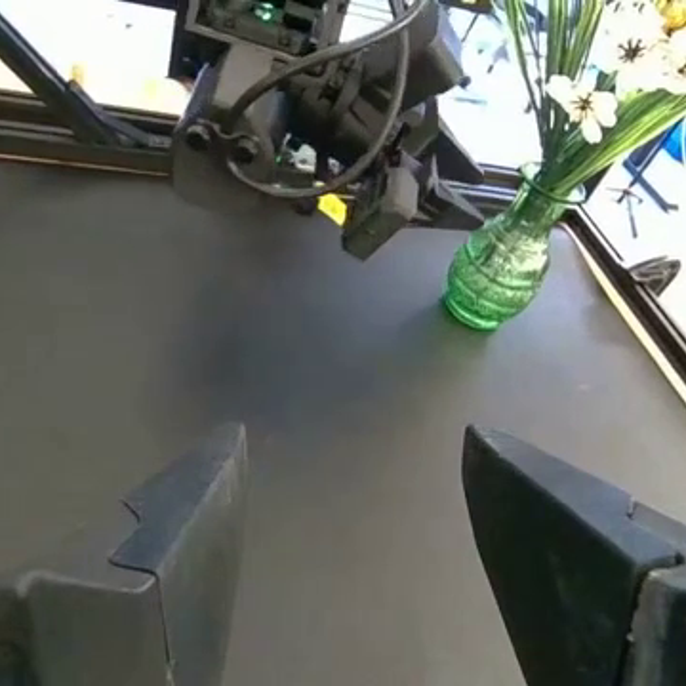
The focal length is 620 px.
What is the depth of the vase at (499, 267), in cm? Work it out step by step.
Actual span ≈ 12.6 cm
Edge pixels: (469, 324), (545, 183)
Span in pixels = √((545 − 469)² + (324 − 183)²) = 160 px
Depth = focal length × actual span / span in pixels = 620 × 12.6 / 160 = 48.8 cm
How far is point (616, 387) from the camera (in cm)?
52.8
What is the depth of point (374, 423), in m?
0.429
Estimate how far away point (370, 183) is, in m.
0.371
